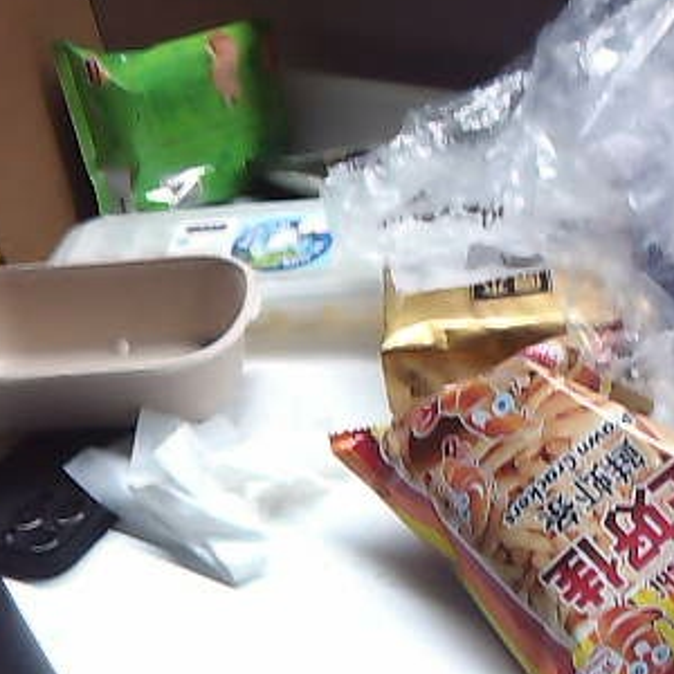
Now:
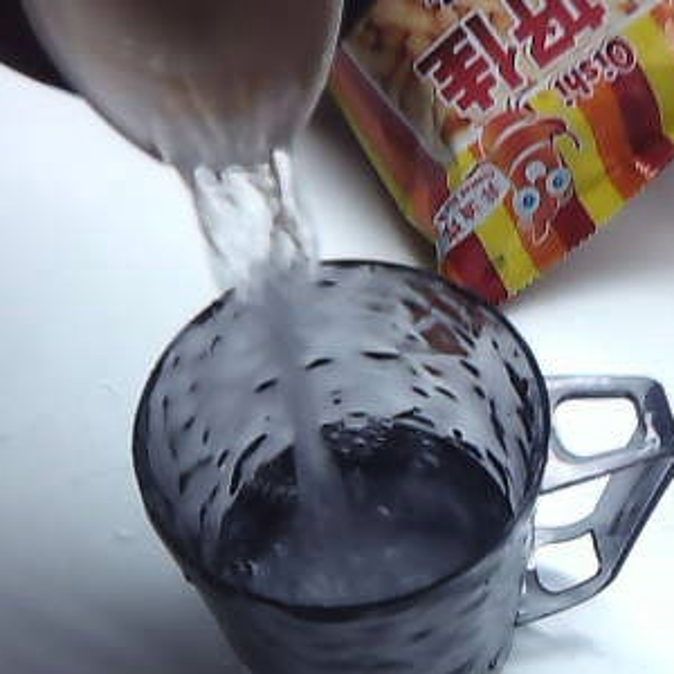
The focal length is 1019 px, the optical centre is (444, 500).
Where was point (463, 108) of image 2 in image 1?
[581, 607]
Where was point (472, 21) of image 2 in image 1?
[581, 542]
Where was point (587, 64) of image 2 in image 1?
[673, 566]
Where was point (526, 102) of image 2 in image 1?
[629, 598]
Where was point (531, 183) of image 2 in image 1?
[640, 657]
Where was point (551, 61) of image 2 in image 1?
[645, 566]
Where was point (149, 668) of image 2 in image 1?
out of view
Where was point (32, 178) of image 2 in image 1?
[228, 665]
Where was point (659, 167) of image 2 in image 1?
out of view
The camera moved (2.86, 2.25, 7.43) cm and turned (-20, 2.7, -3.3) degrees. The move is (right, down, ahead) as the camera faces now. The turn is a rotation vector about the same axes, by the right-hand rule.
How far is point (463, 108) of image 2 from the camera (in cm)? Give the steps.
Same point in image 1: (581, 607)
Lens distortion: small
Without the rotation = (581, 607) rotated by (20, -2.7, 3.3) degrees = (539, 253)
Parallax in y = 253 - 108 = 145 px
Pixels from centre = 253 - 500 = -247 px
Depth = (focal length × move down - pixels from centre × move ahead) / parallax = (1019 × 2.25 - (-247) × 7.43) / 145 = (2292.75 - (-1835.21)) / 145 = 4127.96 / 145 = 28.5 cm
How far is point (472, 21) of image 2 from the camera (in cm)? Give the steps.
Same point in image 1: (581, 542)
Lens distortion: small
Without the rotation = (581, 542) rotated by (20, -2.7, 3.3) degrees = (545, 184)
Parallax in y = 184 - 21 = 163 px
Pixels from centre = 184 - 500 = -316 px
Depth = (focal length × move down - pixels from centre × move ahead) / parallax = (1019 × 2.25 - (-316) × 7.43) / 163 = (2292.75 - (-2347.88)) / 163 = 4640.63 / 163 = 28.5 cm
